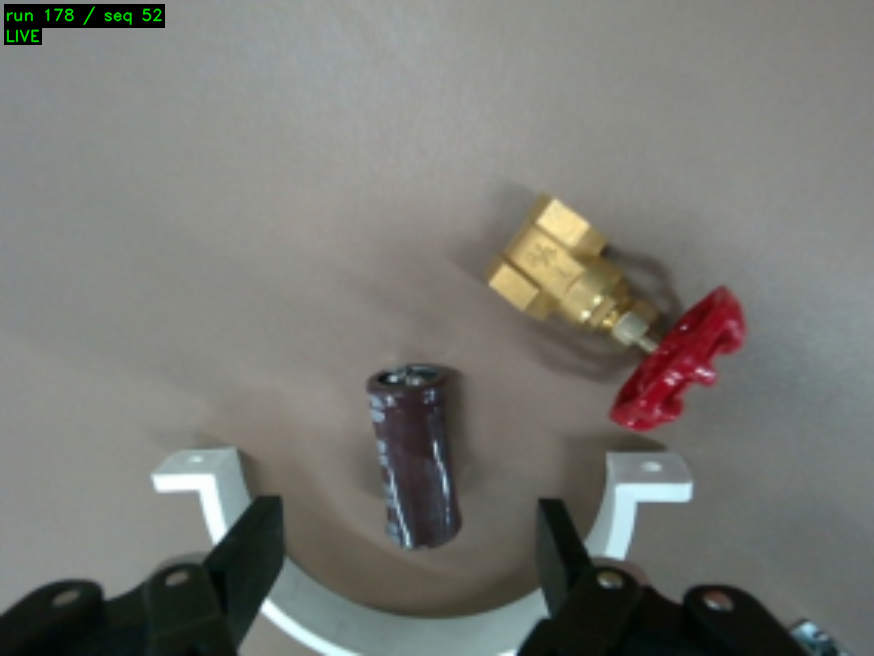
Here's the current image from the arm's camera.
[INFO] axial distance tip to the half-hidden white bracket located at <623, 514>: 1.8 cm
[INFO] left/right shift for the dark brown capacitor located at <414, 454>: right 0.1 cm
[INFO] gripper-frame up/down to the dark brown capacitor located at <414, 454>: up 1.9 cm
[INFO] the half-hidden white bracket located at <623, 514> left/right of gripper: right
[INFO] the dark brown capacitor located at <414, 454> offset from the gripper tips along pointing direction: 2.1 cm
